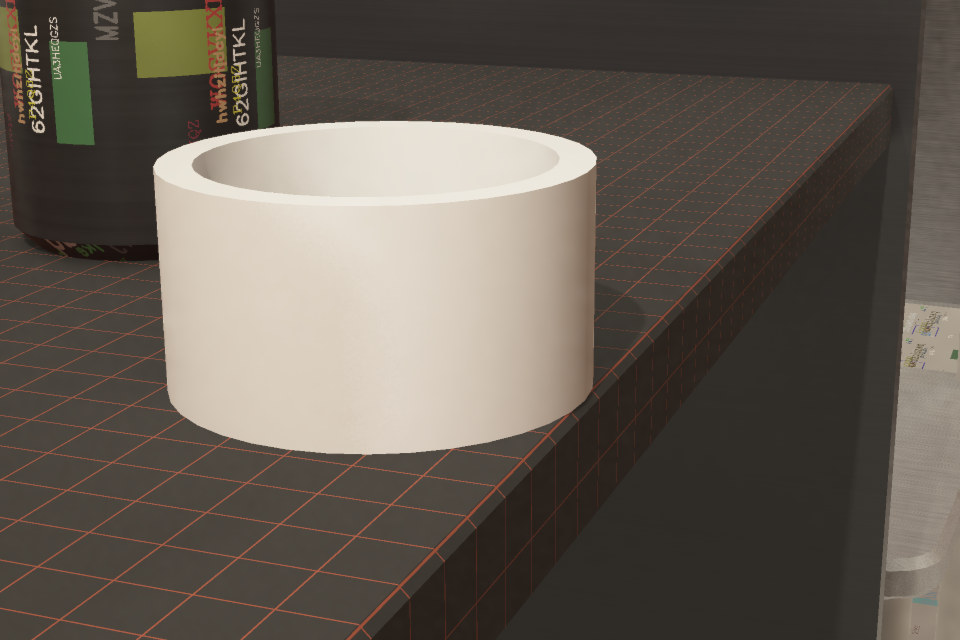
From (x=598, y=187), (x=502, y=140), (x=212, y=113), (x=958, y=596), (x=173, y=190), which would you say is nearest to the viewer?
(x=173, y=190)

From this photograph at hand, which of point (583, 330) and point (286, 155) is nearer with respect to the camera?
point (583, 330)

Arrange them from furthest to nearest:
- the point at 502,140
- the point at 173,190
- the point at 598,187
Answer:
the point at 598,187 > the point at 502,140 > the point at 173,190

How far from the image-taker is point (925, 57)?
1342 mm

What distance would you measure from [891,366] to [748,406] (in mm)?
75

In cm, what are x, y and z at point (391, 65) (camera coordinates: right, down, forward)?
(-4.5, -13.0, 82.8)

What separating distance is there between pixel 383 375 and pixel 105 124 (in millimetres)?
164

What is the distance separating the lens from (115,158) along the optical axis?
1.426 ft

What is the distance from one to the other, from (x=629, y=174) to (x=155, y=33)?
0.19m

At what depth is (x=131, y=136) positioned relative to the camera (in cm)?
43.3

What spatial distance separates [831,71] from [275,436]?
0.52 metres

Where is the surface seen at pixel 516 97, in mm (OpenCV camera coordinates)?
(16, -99, 725)

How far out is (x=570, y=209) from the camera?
31.7cm

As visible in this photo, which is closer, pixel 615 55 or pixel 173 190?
pixel 173 190

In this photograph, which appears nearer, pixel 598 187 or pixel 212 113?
pixel 212 113

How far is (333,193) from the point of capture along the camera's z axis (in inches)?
14.82

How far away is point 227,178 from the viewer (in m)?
0.36

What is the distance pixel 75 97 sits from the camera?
1.415 ft

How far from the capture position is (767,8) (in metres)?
0.77

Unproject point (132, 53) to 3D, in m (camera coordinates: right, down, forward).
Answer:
(-0.091, -0.070, 0.427)

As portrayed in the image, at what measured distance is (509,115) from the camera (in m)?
0.68

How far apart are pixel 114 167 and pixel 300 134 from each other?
0.287 ft

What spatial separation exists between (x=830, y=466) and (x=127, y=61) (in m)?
0.49
